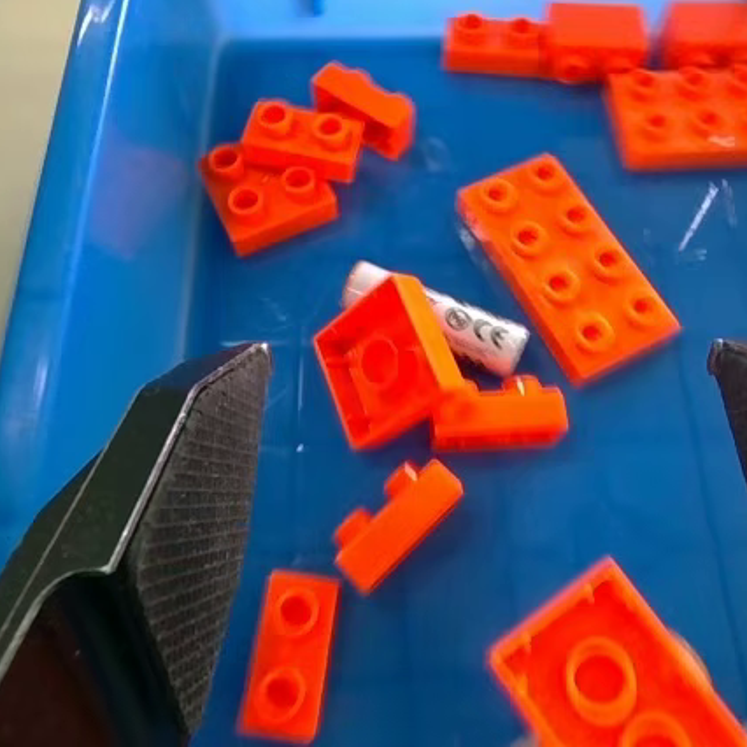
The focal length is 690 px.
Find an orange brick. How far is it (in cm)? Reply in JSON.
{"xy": [598, 316], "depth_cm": 17.4}
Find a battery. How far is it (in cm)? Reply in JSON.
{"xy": [486, 339], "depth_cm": 17.0}
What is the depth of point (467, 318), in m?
0.171
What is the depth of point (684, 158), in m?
0.204
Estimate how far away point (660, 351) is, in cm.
18.3
